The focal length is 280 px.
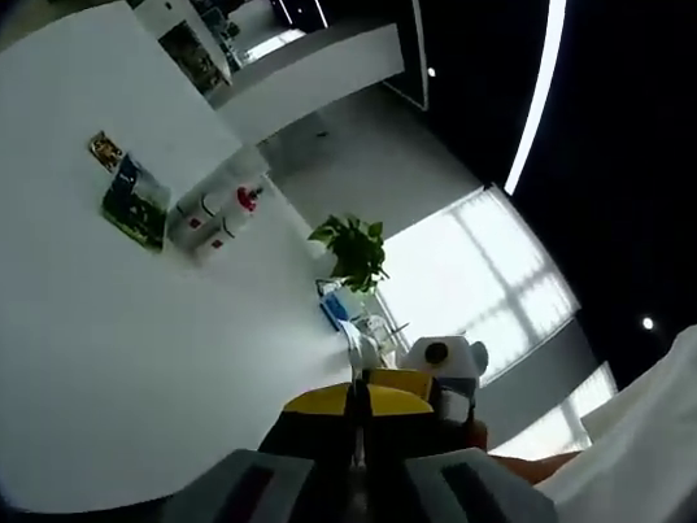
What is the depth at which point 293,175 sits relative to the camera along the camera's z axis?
3183mm

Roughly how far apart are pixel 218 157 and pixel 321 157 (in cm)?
264.6

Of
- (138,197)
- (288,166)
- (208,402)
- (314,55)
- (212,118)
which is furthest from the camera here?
(288,166)

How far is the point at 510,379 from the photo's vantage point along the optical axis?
6.775ft

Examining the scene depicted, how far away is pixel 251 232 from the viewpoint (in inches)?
28.35

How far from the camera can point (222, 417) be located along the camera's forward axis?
266mm

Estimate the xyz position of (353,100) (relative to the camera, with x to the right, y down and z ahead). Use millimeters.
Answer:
(64, -2295, 3438)

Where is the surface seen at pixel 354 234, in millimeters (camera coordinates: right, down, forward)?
(29, -120, 1214)

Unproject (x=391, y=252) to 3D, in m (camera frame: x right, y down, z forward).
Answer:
(0.427, -0.090, 2.716)

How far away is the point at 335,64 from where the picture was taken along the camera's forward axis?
7.465ft

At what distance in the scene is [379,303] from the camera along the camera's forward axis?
258.7 cm

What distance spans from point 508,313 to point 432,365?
8.319ft

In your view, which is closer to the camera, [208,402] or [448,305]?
[208,402]

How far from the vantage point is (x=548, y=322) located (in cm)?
212.9

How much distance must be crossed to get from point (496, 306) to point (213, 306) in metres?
2.54

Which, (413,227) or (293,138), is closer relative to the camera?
(413,227)

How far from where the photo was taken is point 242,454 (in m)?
0.05

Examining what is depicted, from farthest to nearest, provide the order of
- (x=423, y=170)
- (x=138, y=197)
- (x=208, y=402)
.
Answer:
(x=423, y=170)
(x=138, y=197)
(x=208, y=402)

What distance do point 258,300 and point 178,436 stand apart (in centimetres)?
37.7

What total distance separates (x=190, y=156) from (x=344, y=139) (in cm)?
299.6

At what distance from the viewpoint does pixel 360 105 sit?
337.8 centimetres

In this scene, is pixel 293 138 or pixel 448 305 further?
pixel 293 138

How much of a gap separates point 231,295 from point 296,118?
9.146ft
